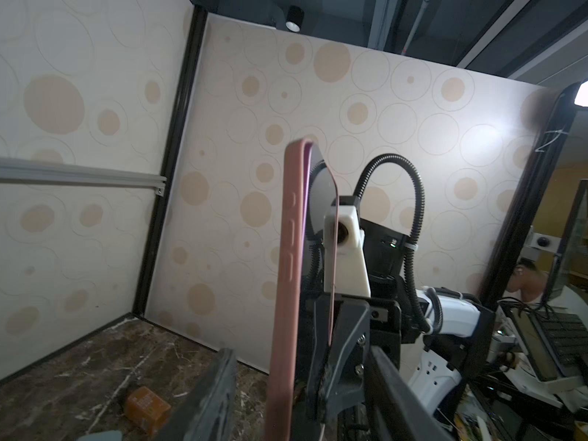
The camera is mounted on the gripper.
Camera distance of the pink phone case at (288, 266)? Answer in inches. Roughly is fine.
~4 inches
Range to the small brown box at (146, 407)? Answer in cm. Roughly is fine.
~51 centimeters
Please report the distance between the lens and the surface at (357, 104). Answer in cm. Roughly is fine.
~71 centimeters
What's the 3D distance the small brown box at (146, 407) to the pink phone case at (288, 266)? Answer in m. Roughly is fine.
~0.60 meters
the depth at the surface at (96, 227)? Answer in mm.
~665 millimeters
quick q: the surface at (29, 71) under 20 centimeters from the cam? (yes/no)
No
